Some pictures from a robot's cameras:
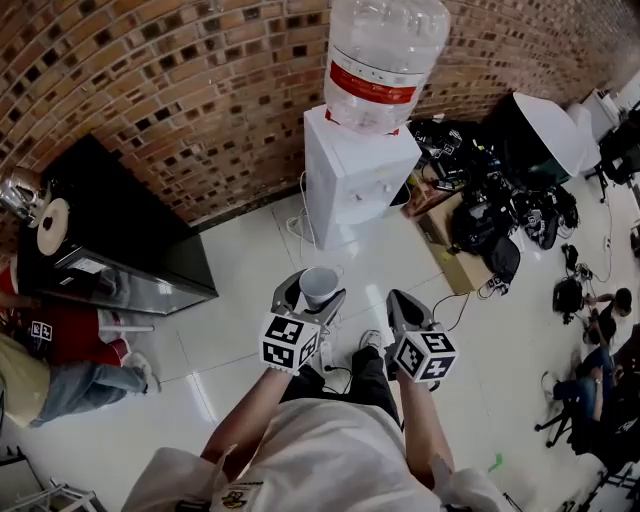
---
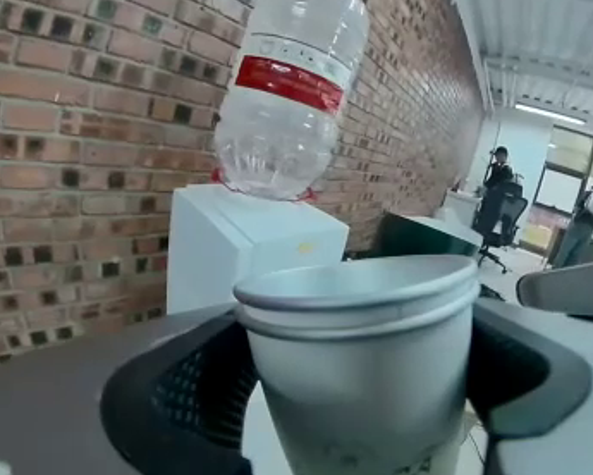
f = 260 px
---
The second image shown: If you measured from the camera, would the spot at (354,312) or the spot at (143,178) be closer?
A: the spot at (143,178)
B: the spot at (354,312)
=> B: the spot at (354,312)
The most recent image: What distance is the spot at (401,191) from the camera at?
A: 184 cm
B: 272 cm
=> A: 184 cm
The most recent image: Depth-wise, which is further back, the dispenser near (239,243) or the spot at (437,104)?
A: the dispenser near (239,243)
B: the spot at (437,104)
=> B: the spot at (437,104)
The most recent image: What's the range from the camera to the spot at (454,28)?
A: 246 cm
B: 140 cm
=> B: 140 cm
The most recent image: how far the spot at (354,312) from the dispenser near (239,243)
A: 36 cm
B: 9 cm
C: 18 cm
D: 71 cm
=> A: 36 cm
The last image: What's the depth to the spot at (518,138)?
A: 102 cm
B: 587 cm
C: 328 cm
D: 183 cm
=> C: 328 cm
